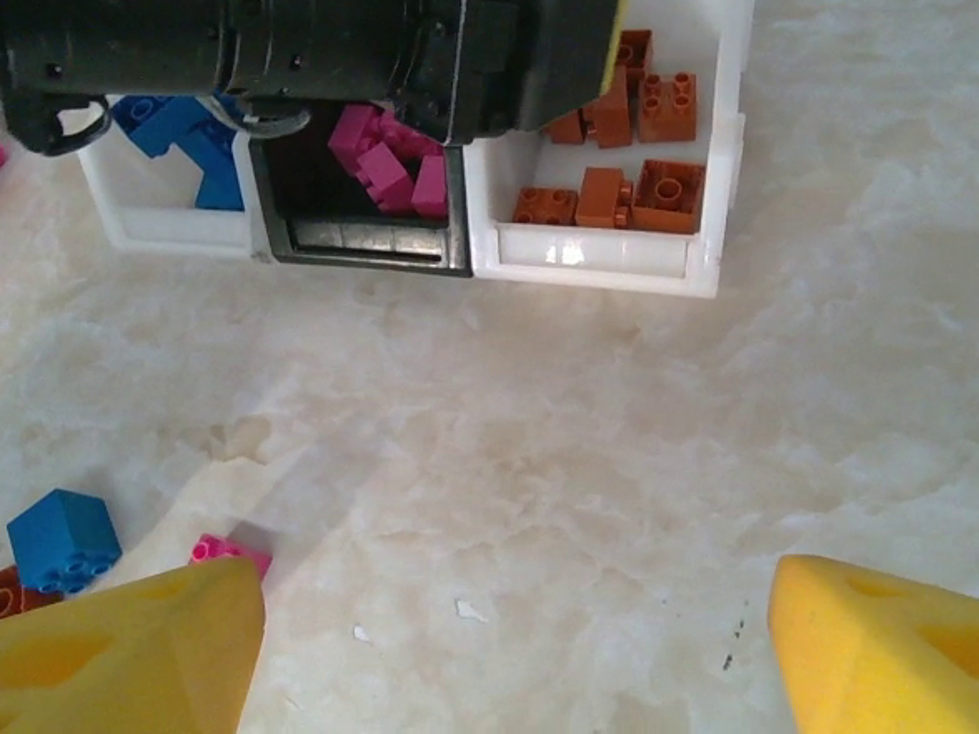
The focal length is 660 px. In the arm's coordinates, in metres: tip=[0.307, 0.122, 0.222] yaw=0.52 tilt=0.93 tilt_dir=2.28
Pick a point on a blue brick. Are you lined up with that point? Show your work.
Blue brick: at (64, 538)
Where the gripper would land if lowered vertically: (637, 637)
Gap right in the image ≈ -0.279 m
Gap up in the image ≈ 0.048 m
Image right, in the arm's axes = (cos(yaw), sin(yaw)) = (cos(0.52), sin(0.52)) = (0.868, 0.497)
Image up, in the arm's axes = (-sin(yaw), cos(yaw)) = (-0.497, 0.868)
Move = gap right × image right + gap up × image up = -0.279 × (0.868, 0.497) + 0.048 × (-0.497, 0.868) = (-0.266, -0.097) m
New position = tip + move = (0.307, 0.122) + (-0.266, -0.097) = (0.041, 0.025) m
Length of the move = √((-0.266)² + (-0.097)²) = 0.283 m
Lined up (within 0.02 m)? 0.283 ≥ 0.02, so no
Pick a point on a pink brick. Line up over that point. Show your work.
Pink brick: at (430, 193)
Where the gripper would land if lowered vertically: (637, 637)
Gap right in the image ≈ -0.089 m
Gap up in the image ≈ 0.220 m
Image right, in the arm's axes = (cos(yaw), sin(yaw)) = (cos(0.52), sin(0.52)) = (0.868, 0.497)
Image up, in the arm's axes = (-sin(yaw), cos(yaw)) = (-0.497, 0.868)
Move = gap right × image right + gap up × image up = -0.089 × (0.868, 0.497) + 0.220 × (-0.497, 0.868) = (-0.187, 0.147) m
New position = tip + move = (0.307, 0.122) + (-0.187, 0.147) = (0.120, 0.269) m
Length of the move = √((-0.187)² + 0.147²) = 0.238 m
Lined up before the move (within 0.02 m)? 0.238 ≥ 0.02, so no
